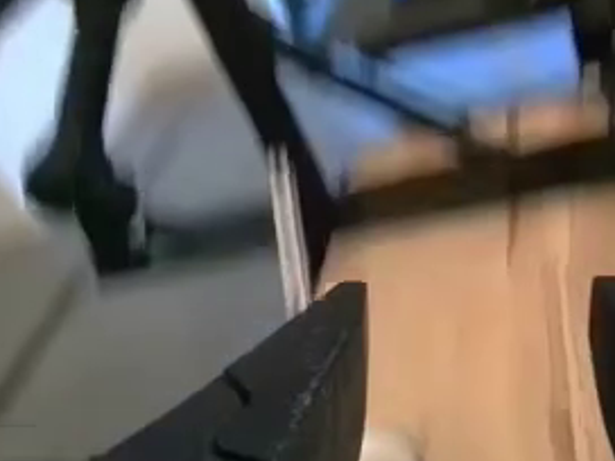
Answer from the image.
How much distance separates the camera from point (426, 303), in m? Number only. 0.628
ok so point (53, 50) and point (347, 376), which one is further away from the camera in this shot point (53, 50)
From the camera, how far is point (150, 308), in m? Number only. 2.392
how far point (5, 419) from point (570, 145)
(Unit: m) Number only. 2.023
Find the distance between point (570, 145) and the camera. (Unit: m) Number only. 0.687
